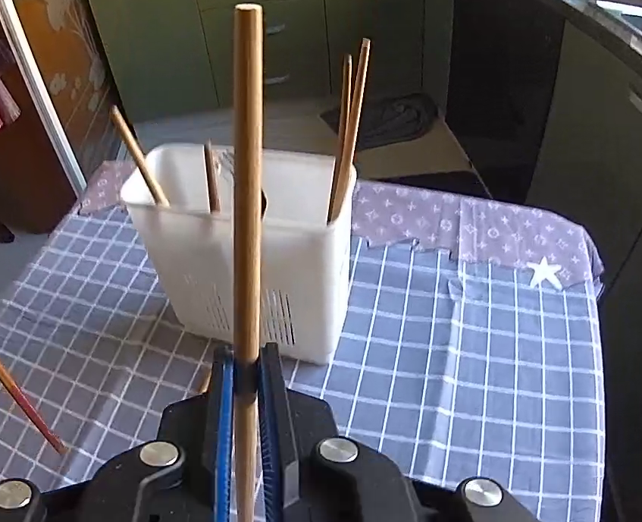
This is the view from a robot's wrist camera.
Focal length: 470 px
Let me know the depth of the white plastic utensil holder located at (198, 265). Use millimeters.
305 mm
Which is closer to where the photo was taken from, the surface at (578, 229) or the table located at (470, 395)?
The table located at (470, 395)
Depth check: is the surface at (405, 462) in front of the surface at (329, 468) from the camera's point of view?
No
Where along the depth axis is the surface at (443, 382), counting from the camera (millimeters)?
356 mm
